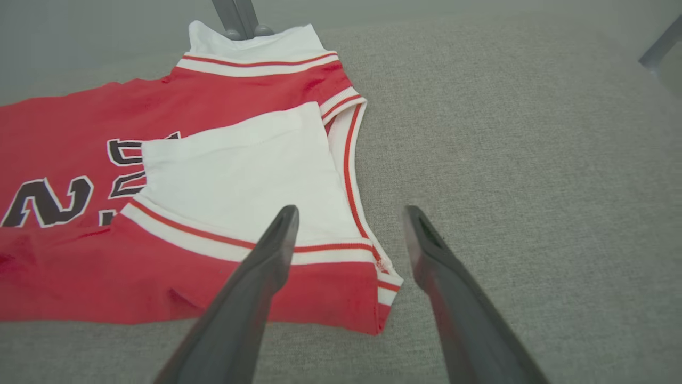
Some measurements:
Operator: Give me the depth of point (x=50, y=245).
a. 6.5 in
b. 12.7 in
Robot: a.
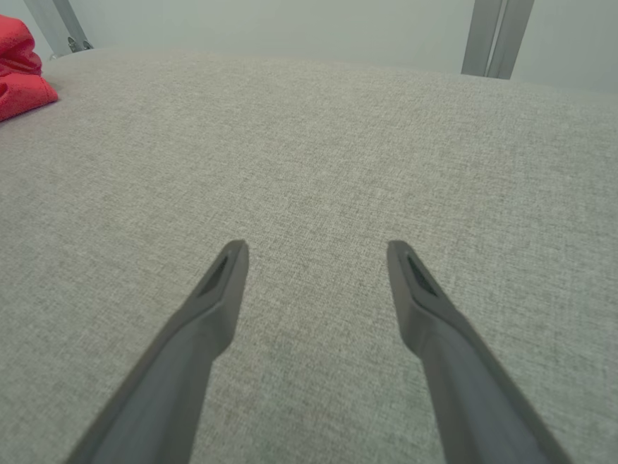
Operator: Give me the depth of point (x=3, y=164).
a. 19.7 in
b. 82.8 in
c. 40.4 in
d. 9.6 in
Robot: d.
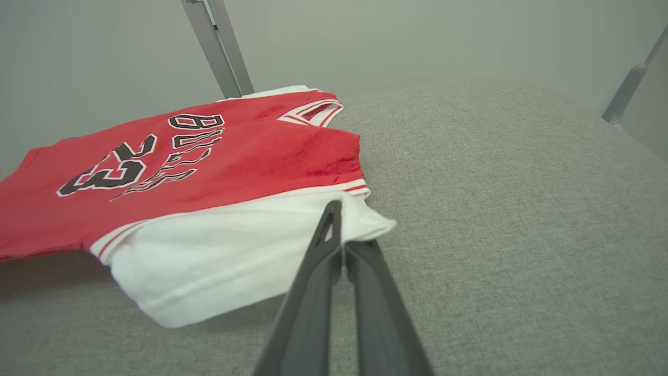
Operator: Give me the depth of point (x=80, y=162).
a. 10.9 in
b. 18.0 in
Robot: a.
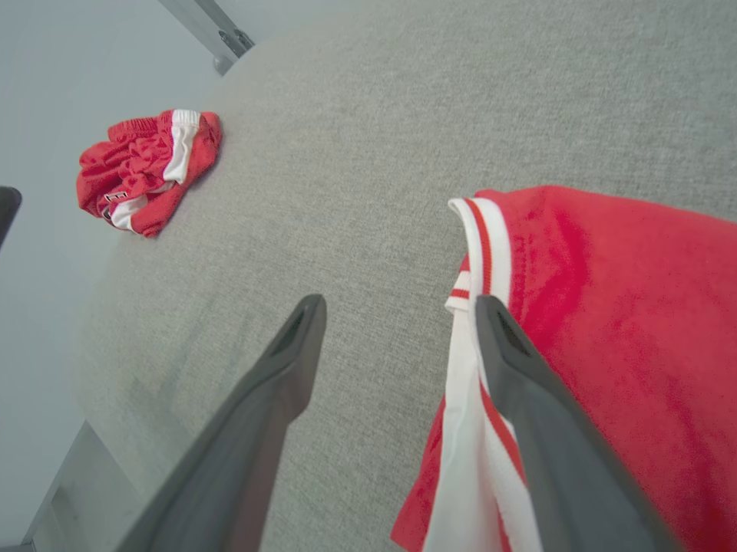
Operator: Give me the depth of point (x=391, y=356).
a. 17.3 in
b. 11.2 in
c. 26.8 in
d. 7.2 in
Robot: d.
